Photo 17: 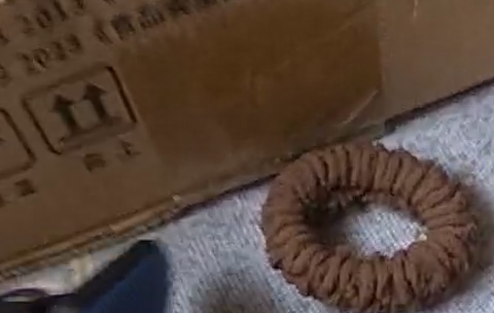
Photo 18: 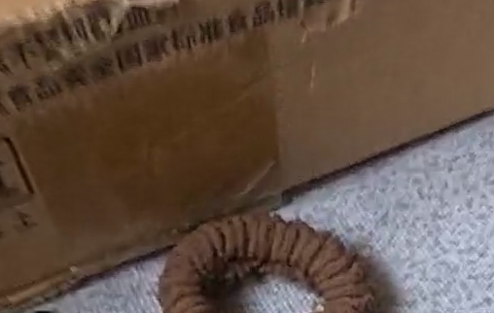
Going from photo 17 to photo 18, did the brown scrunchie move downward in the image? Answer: yes
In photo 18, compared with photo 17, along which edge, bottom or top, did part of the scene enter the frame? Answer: top
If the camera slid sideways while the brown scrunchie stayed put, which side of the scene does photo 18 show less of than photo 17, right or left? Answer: left
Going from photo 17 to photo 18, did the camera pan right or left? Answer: right
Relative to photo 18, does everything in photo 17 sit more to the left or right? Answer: right
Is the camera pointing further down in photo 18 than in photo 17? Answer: no
